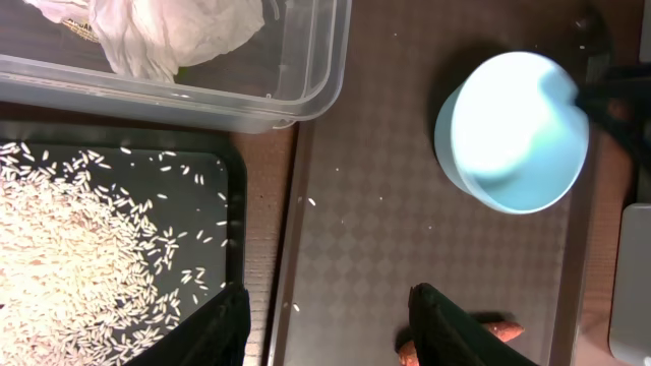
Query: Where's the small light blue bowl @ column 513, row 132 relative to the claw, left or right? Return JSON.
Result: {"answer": "right"}
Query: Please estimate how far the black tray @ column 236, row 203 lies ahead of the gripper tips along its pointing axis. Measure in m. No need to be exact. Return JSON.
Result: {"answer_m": 0.13}
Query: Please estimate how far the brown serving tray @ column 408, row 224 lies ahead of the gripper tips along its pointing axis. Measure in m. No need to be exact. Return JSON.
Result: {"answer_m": 0.16}
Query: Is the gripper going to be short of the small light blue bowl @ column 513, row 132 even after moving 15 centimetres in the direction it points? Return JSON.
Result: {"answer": true}
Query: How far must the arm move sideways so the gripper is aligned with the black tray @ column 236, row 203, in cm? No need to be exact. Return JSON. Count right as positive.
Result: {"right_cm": -6}
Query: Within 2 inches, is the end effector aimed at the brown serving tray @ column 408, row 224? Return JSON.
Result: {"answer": false}
